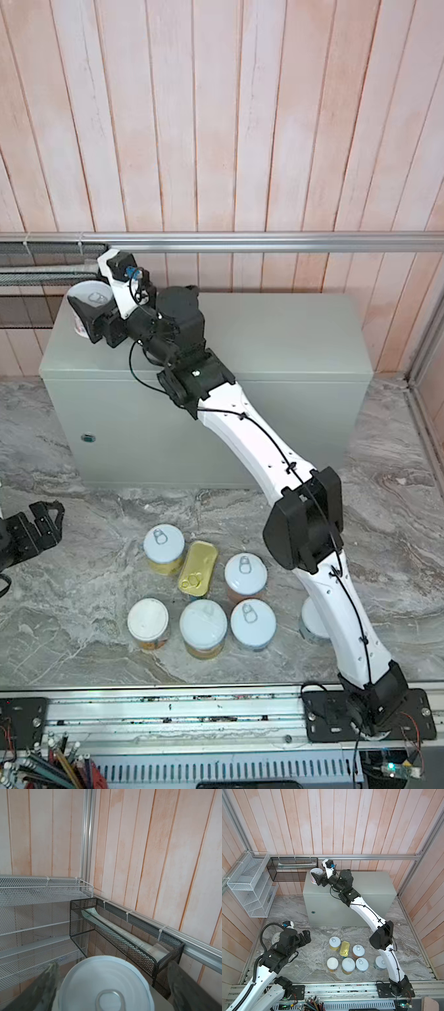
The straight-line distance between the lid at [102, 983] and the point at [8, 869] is forty-eight centimetres.
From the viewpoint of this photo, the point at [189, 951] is twenty-six centimetres away.
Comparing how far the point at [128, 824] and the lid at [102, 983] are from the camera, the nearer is the lid at [102, 983].
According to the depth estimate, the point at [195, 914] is twenty-nine centimetres from the camera.
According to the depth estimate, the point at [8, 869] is forty-one centimetres from the camera.
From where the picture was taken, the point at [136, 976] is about twelve centimetres away.
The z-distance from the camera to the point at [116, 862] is forty-six centimetres.
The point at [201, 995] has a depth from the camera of six centimetres.
